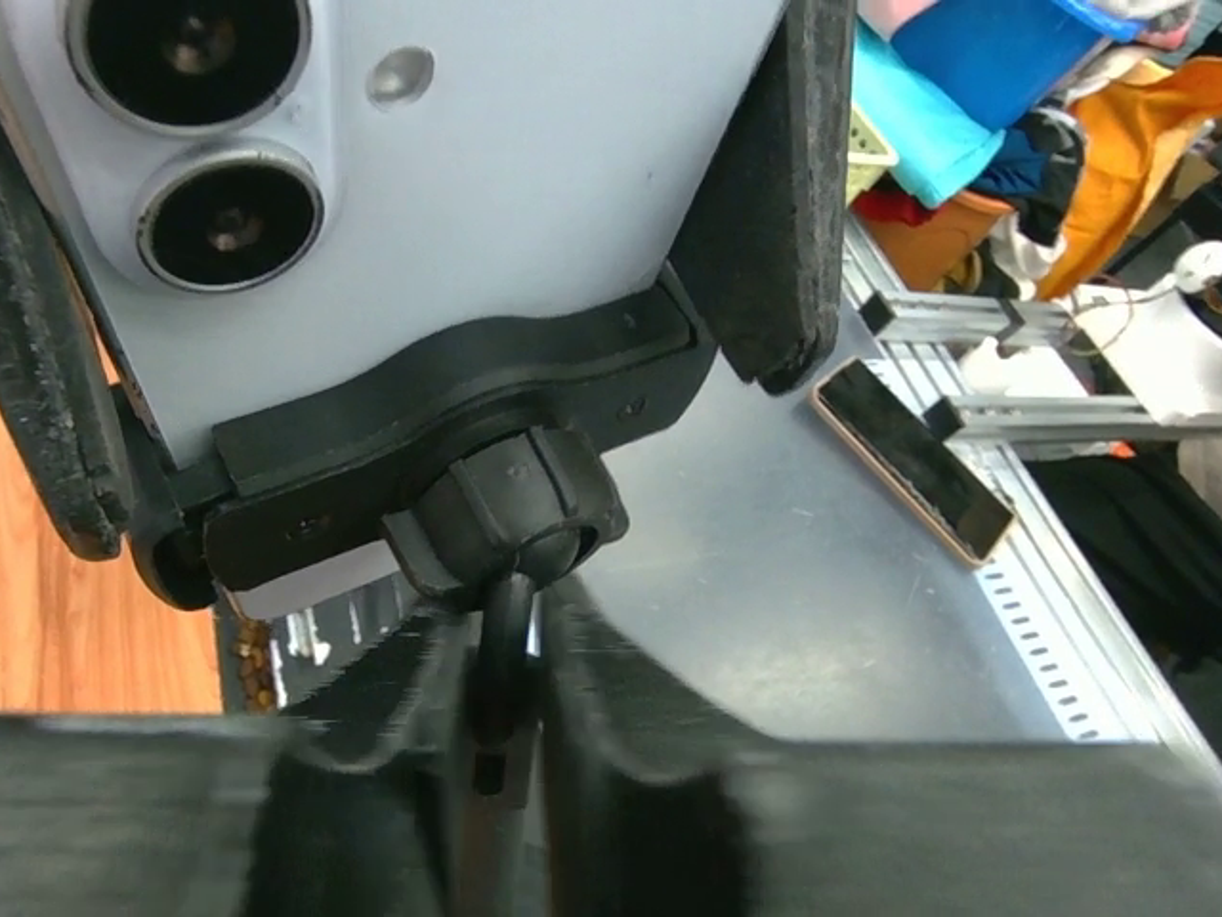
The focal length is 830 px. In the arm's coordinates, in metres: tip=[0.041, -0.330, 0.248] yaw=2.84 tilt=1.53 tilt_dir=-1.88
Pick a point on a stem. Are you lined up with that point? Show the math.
Stem: pixel (506, 640)
Where the gripper would land if lowered straight down: (505, 562)
Error right in the picture ≈ -0.010 m
Error up in the picture ≈ -0.032 m
Picture right, in the arm's axes = (cos(yaw), sin(yaw)) = (cos(2.84), sin(2.84)) = (-0.955, 0.297)
Picture up, in the arm's axes = (-sin(yaw), cos(yaw)) = (-0.297, -0.955)
Move = error right × picture right + error up × picture up = -0.010 × (-0.955, 0.297) + (-0.032) × (-0.297, -0.955) = (0.019, 0.028) m
Goal = tip + move = (0.041, -0.330) + (0.019, 0.028) = (0.060, -0.302) m
Length of the move = √(0.019² + 0.028²) = 0.034 m
Lined up (within 0.02 m)? 0.034 ≥ 0.02, so no
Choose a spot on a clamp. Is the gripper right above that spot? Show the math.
Clamp: pixel (453, 423)
Where the gripper would land if lowered straight down: (505, 562)
Error right in the picture ≈ -0.022 m
Error up in the picture ≈ -0.013 m, after correcting for the viewing angle (in raw pixels, the point is above the landing spot)
Picture right, in the arm's axes = (cos(yaw), sin(yaw)) = (cos(2.84), sin(2.84)) = (-0.955, 0.297)
Picture up, in the arm's axes = (-sin(yaw), cos(yaw)) = (-0.297, -0.955)
Move = error right × picture right + error up × picture up = -0.022 × (-0.955, 0.297) + (-0.013) × (-0.297, -0.955) = (0.025, 0.006) m
Goal = tip + move = (0.041, -0.330) + (0.025, 0.006) = (0.066, -0.324) m
Length of the move = √(0.025² + 0.006²) = 0.026 m
Lined up (within 0.02 m)? 0.026 ≥ 0.02, so no
